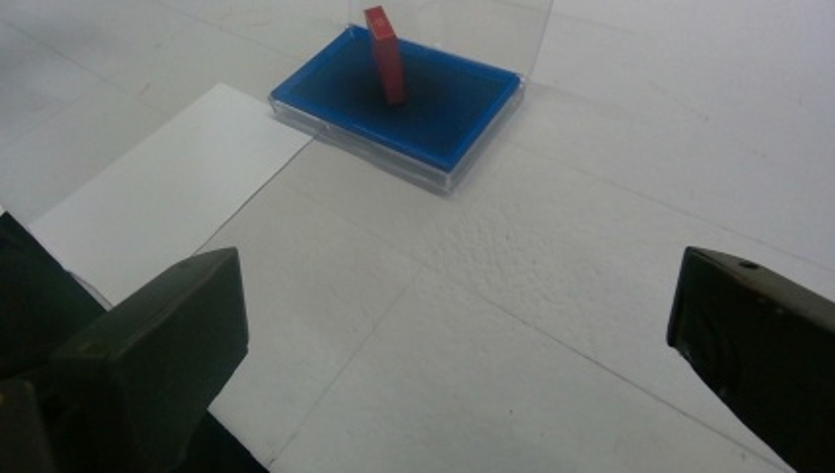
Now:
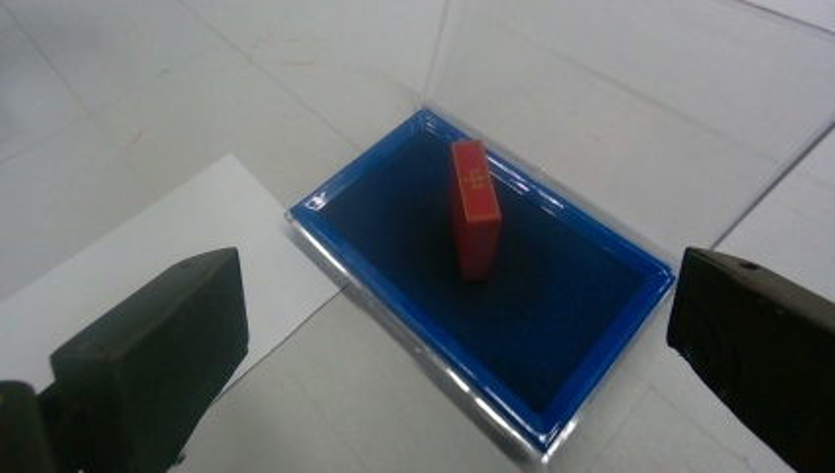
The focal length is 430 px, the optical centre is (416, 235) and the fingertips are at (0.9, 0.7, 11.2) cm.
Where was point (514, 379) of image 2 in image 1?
[428, 144]
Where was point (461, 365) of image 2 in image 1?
[395, 143]
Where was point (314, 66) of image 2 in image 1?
[270, 24]
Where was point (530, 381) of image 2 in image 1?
[437, 143]
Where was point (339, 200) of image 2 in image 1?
[304, 82]
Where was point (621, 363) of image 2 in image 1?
[496, 133]
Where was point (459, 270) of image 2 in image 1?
[386, 98]
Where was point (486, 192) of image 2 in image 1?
[387, 26]
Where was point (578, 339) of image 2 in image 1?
[464, 119]
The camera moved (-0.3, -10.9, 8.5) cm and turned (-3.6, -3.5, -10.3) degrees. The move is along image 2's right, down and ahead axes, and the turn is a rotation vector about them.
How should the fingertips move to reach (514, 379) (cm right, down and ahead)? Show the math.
Match in image 1: (428, 144)
Lens distortion: small
Without the rotation = (428, 144) rotated by (3.6, 3.5, 10.3) degrees = (474, 121)
Shift in y = 121 − 379 = -258 px
Pixels from centre = 121 − 235 = -114 px
Depth = (focal length × move down − pixels from centre × move ahead) ÷ shift = (430 × (-10.9) − (-114) × 8.5) ÷ (-258) = (-4687 − (-969)) ÷ (-258) = -3718 ÷ (-258) = 14.4 cm
Right of the camera = (x − centre x) × depth ÷ focal length = (514 − 416) × 14.4 ÷ 430 = 3.3 cm
Down from the camera = (y − centre y) × depth ÷ focal length = (379 − 235) × 14.4 ÷ 430 = 4.8 cm
Offset = (right, down, depth) − fingertips = (3.3, 4.8, 14.4) − (0.9, 0.7, 11.2) = (2.4, 4.1, 3.2) cm
Between the fingers? no
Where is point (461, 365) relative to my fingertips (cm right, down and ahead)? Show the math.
Match in image 1: (395, 143)
Lens distortion: small
Without the rotation = (395, 143) rotated by (3.6, 3.5, 10.3) degrees = (441, 115)
Shift in y = 115 − 365 = -250 px
Pixels from centre = 115 − 235 = -120 px
Depth = (focal length × move down − pixels from centre × move ahead) ÷ shift = (430 × (-10.9) − (-120) × 8.5) ÷ (-250) = (-4687 − (-1020)) ÷ (-250) = -3667 ÷ (-250) = 14.7 cm
Right of the camera = (x − centre x) × depth ÷ focal length = (461 − 416) × 14.7 ÷ 430 = 1.5 cm
Down from the camera = (y − centre y) × depth ÷ focal length = (365 − 235) × 14.7 ÷ 430 = 4.4 cm
Offset = (right, down, depth) − fingertips = (1.5, 4.4, 14.7) − (0.9, 0.7, 11.2) = (0.6, 3.7, 3.5) cm
Between the fingers? no
